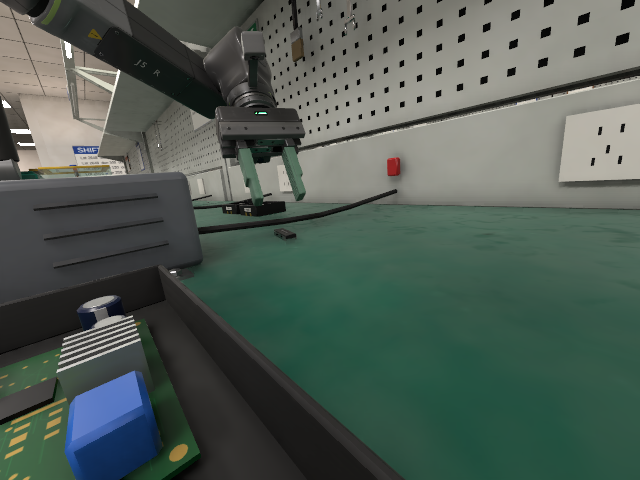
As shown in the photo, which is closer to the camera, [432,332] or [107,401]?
[107,401]

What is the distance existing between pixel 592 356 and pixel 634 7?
473 mm

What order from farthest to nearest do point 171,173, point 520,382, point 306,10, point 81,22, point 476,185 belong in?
point 306,10 > point 476,185 > point 81,22 > point 171,173 > point 520,382

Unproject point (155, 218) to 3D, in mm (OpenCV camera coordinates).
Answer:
(-138, -18, 219)

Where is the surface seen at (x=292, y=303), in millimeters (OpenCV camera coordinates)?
(-17, 39, 161)

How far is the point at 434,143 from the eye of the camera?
1.572 feet

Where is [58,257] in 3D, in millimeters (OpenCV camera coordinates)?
(-184, 12, 184)

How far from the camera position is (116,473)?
0.06 meters

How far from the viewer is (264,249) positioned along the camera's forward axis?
29.6 centimetres

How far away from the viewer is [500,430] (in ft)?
0.24

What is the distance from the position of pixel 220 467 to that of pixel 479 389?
83 mm

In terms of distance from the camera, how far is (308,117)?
788 millimetres

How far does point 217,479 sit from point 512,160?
1.630 ft

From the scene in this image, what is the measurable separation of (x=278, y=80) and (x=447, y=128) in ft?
1.98

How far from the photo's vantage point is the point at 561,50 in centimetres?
36.3

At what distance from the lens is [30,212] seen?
0.566 feet

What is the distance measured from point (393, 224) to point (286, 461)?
32.9 centimetres

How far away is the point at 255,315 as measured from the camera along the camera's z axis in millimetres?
151

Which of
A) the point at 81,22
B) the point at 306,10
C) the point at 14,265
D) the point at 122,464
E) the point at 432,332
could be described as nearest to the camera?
the point at 122,464

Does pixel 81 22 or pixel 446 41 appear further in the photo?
pixel 446 41

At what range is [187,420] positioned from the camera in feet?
0.27

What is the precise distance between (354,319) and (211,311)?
7.2 cm

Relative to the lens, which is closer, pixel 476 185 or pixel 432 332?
pixel 432 332
